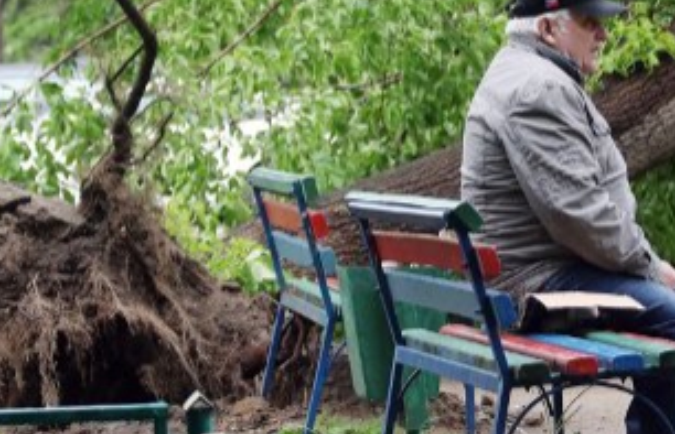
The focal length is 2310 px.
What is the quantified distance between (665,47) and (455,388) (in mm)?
1849

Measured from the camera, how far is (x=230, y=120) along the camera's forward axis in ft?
36.3

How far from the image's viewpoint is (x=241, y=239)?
10.2 meters

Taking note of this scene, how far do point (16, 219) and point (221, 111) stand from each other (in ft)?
5.31

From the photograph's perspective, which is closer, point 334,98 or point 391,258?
point 391,258

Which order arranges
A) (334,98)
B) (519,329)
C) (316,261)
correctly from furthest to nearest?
1. (334,98)
2. (316,261)
3. (519,329)

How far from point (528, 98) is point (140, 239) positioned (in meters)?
2.98

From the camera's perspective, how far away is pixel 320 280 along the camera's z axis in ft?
26.6

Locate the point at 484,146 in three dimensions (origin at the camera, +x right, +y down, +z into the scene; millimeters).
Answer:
(435, -210, 6870)

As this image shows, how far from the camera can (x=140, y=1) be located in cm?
1192

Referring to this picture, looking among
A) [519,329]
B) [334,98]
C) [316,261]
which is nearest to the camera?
[519,329]

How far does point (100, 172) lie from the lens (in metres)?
9.29

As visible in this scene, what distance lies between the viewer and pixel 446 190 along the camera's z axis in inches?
401

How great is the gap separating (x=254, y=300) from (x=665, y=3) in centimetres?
292

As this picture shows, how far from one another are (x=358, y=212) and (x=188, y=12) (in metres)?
4.85

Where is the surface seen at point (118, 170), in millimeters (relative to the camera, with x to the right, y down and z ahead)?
(-877, -187, 9353)

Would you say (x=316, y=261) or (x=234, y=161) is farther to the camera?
(x=234, y=161)

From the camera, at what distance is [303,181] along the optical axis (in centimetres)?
813

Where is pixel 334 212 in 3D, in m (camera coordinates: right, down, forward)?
(-0.01, -0.02, 9.97)

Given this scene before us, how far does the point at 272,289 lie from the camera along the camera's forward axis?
9764 mm

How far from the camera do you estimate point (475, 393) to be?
8.79 m

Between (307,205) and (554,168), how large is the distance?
1.71 m
